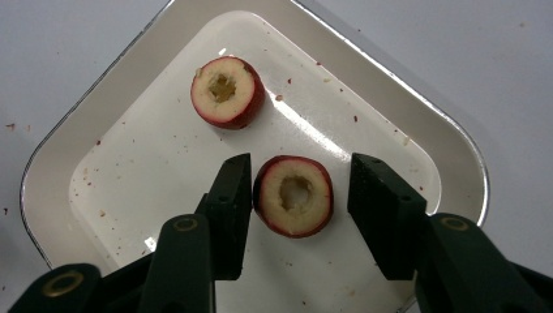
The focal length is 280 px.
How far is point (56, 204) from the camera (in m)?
0.136
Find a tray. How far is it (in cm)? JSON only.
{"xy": [125, 162], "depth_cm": 13.7}
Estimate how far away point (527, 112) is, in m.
0.108
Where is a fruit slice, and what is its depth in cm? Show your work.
Location: (227, 90)
Opposite edges: (202, 67), (253, 118)
Size in pixels = sqrt((253 - 202)^2 + (118 - 67)^2) = 72 px
Real size ≈ 2.9 cm
Distance from the camera = focal length * real size / size in pixels = 280 * 2.9 / 72 = 11.3 cm
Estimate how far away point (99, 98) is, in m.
0.132
